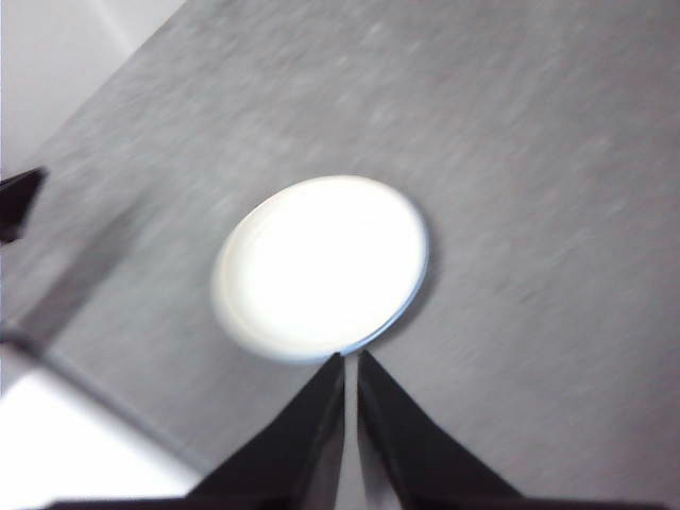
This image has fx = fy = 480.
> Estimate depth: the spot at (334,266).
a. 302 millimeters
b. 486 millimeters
b. 486 millimeters
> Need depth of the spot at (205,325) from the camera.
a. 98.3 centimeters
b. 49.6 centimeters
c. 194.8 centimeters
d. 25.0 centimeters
b. 49.6 centimeters
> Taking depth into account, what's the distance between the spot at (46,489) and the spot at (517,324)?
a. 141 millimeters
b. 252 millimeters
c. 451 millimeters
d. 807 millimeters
c. 451 millimeters
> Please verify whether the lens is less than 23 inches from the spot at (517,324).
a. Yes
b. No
a. Yes
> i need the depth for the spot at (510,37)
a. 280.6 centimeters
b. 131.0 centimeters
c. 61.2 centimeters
c. 61.2 centimeters
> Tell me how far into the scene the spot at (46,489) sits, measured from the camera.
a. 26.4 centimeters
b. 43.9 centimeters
b. 43.9 centimeters
